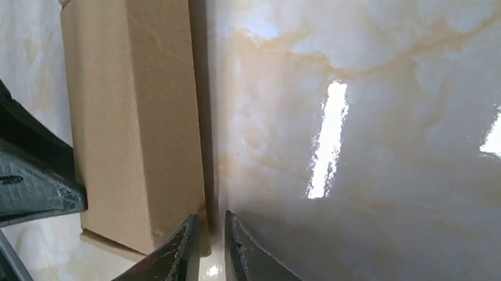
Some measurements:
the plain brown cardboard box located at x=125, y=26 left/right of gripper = left
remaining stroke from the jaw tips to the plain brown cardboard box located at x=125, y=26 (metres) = 0.049
